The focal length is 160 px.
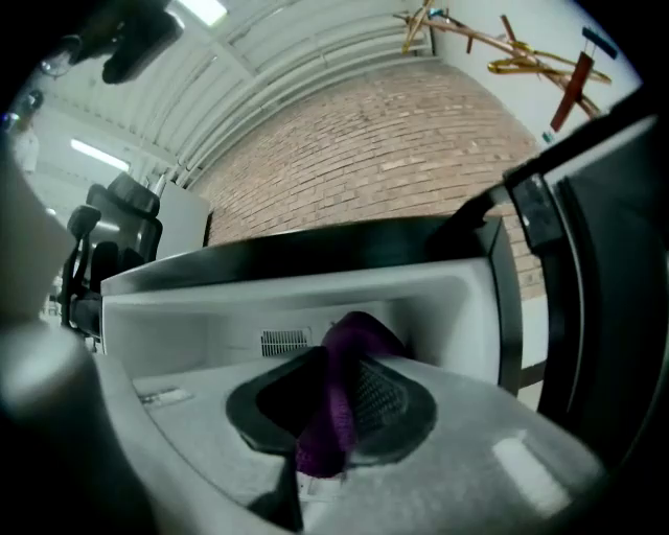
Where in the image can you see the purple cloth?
(324, 428)

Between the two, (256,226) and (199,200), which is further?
(199,200)

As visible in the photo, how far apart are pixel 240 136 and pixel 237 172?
803 millimetres

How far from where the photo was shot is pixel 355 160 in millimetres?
756

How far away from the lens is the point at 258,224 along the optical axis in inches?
38.28

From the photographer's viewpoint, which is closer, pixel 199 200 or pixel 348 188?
pixel 348 188

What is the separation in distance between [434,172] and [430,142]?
21.4 centimetres

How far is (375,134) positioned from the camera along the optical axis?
73.4 cm

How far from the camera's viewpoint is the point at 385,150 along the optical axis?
2.287 ft

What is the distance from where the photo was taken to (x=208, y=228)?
4.247 ft

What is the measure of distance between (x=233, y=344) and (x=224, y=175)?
1937 millimetres

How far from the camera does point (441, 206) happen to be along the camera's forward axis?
0.563m

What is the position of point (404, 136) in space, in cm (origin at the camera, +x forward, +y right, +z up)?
(66.6, 37.6, 73.0)

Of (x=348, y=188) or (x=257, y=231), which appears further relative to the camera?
(x=257, y=231)

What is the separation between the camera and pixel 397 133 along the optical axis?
68.3 cm

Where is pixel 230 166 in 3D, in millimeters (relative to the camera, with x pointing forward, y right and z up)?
(1362, -1147, 1138)

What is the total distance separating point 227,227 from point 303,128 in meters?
1.017

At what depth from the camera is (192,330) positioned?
22.9 cm
